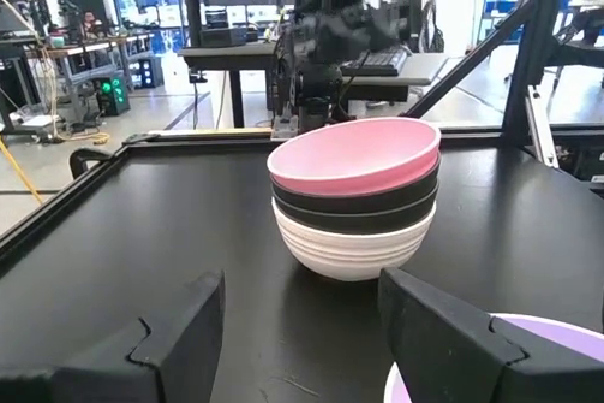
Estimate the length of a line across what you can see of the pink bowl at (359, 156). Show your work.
Real size ≈ 14.3 cm
Edges: (268, 167), (437, 148)
Size in the image = sqrt((437 - 268)^2 + (167 - 148)^2) = 170 px
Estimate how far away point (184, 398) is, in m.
0.07
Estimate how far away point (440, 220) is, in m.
0.47
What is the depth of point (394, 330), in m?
0.10
